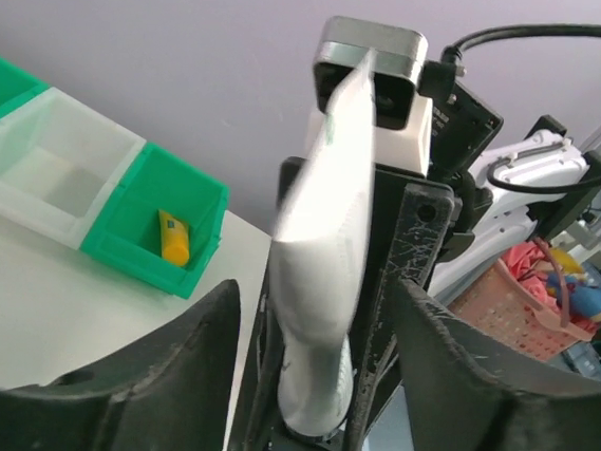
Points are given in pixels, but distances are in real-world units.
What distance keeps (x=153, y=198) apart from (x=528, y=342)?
741 mm

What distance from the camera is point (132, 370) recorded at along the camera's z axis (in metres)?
0.078

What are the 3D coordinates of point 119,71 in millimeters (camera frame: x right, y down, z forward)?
(-275, -236, 710)

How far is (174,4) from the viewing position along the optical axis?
664 millimetres

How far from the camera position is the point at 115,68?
2.322ft

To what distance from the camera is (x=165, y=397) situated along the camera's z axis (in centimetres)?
7.8

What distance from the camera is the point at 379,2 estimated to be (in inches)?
25.63

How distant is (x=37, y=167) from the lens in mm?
551

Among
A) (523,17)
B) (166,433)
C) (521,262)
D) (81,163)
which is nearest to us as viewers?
(166,433)

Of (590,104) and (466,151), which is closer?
(466,151)

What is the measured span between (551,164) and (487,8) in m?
0.340

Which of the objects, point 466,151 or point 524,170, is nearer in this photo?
point 466,151

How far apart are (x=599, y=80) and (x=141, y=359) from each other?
32.27 inches

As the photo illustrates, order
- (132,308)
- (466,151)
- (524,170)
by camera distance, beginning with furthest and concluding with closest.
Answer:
(132,308) → (524,170) → (466,151)

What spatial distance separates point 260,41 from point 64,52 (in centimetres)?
29.5

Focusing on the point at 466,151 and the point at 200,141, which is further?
the point at 200,141

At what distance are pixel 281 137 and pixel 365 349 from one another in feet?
1.964

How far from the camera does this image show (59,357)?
0.392 metres

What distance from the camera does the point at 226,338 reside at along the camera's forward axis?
12.4cm

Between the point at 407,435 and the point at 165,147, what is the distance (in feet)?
1.876

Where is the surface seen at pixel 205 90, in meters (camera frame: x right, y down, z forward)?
(-0.147, -0.210, 0.718)

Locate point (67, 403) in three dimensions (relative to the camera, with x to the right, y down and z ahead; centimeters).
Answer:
(-2.5, 1.9, 4.9)

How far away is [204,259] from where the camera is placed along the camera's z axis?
1.678 ft
